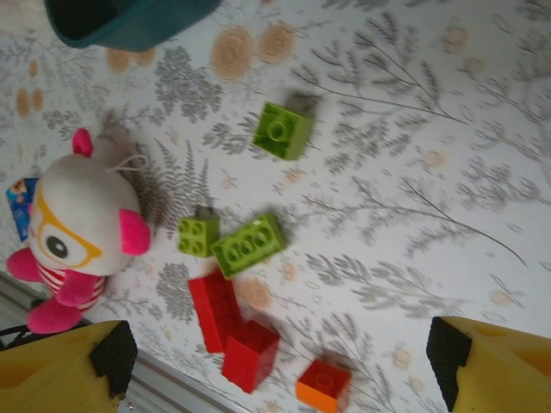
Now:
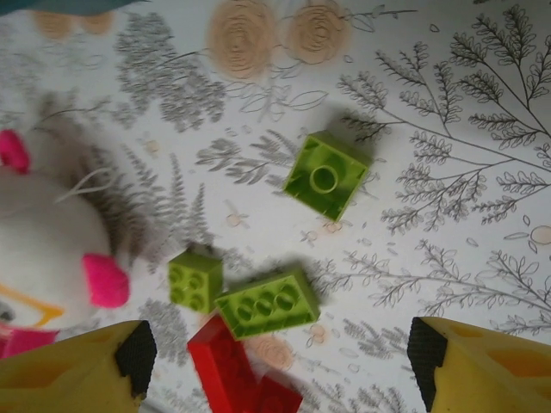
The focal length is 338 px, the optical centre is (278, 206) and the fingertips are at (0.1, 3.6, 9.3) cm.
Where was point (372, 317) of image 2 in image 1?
[325, 248]
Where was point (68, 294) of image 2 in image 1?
[106, 238]
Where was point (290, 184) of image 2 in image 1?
[257, 140]
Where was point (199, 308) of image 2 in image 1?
[198, 252]
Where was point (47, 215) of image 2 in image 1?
[99, 179]
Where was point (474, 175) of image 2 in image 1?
[380, 122]
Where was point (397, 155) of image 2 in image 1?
[330, 116]
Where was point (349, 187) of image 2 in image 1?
[294, 135]
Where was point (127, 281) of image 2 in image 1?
[149, 233]
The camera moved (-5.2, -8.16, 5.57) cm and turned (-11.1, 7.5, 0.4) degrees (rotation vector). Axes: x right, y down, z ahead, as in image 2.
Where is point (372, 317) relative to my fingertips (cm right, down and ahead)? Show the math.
Same point in image 1: (325, 248)
Lens distortion: small
Without the rotation = (325, 248) rotated by (11.1, -7.5, -0.4) degrees = (280, 182)
Shift in y = 182 − 317 = -135 px
Pixels from centre = 182 − 206 = -24 px
Depth = (focal length × move down − pixels from centre × move ahead) ÷ shift = (338 × (-8.16) − (-24) × 5.57) ÷ (-135) = (-2758.08 − (-133.68)) ÷ (-135) = -2624.4 ÷ (-135) = 19.4 cm
Right of the camera = (x − centre x) × depth ÷ focal length = (372 − 278) × 19.4 ÷ 338 = 5.4 cm
Down from the camera = (y − centre y) × depth ÷ focal length = (317 − 206) × 19.4 ÷ 338 = 6.4 cm
Offset = (right, down, depth) − fingertips = (5.4, 6.4, 19.4) − (0.1, 3.6, 9.3) = (5.3, 2.8, 10.1) cm
Is that point where the fingertips would close? no
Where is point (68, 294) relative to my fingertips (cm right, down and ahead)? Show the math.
Same point in image 1: (106, 238)
Lens distortion: small
Without the rotation = (106, 238) rotated by (11.1, -7.5, -0.4) degrees = (46, 174)
Shift in y = 174 − 294 = -120 px
Pixels from centre = 174 − 206 = -32 px
Depth = (focal length × move down − pixels from centre × move ahead) ÷ shift = (338 × (-8.16) − (-32) × 5.57) ÷ (-120) = (-2758.08 − (-178.24)) ÷ (-120) = -2579.84 ÷ (-120) = 21.5 cm
Right of the camera ≈ -13.5 cm
Down from the camera ≈ 5.7 cm
Offset = (right, down, depth) − fingertips = (-13.5, 5.7, 21.5) − (0.1, 3.6, 9.3) = (-13.6, 2.1, 12.2) cm
Is that point where the fingertips would close? no
